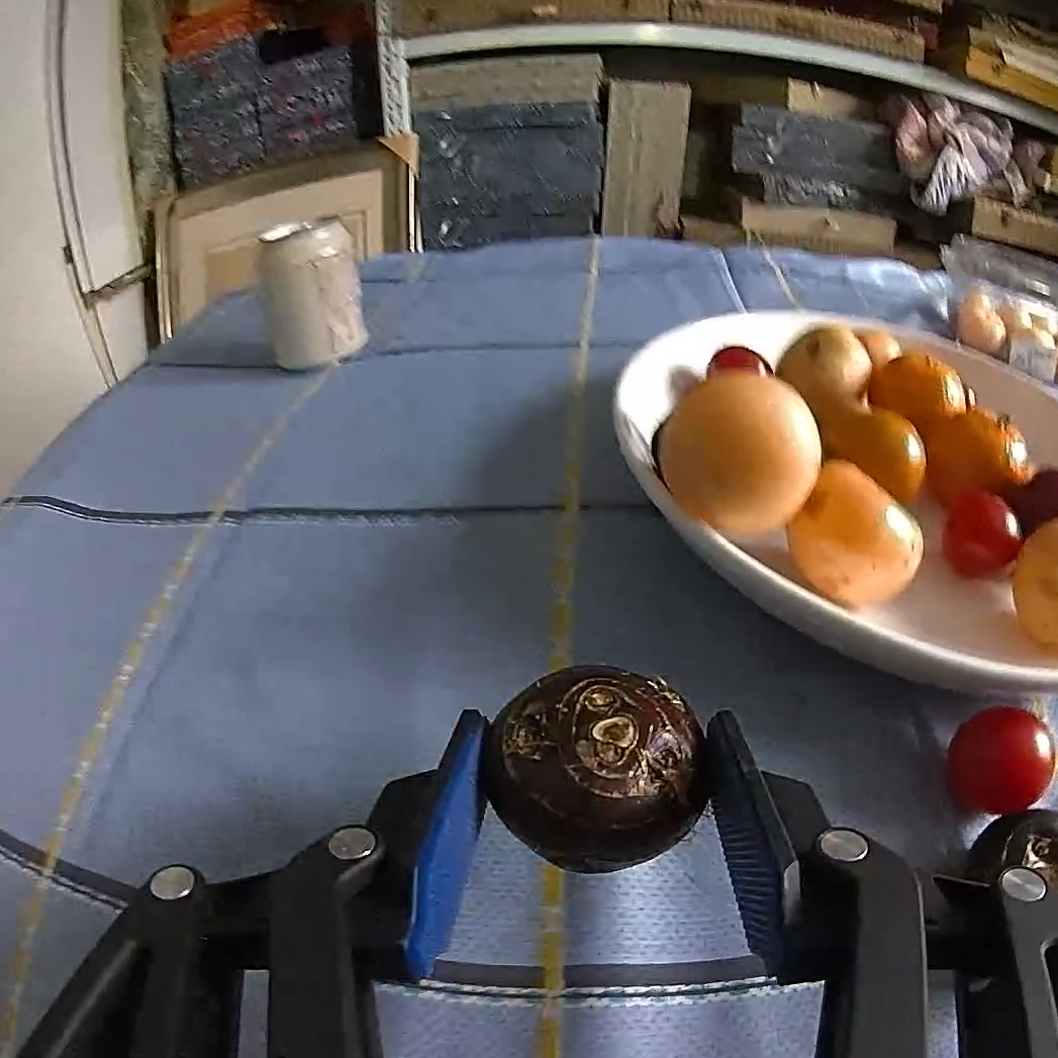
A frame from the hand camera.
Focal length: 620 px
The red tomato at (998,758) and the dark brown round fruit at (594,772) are 4 inches apart.
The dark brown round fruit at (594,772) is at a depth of 4 inches.
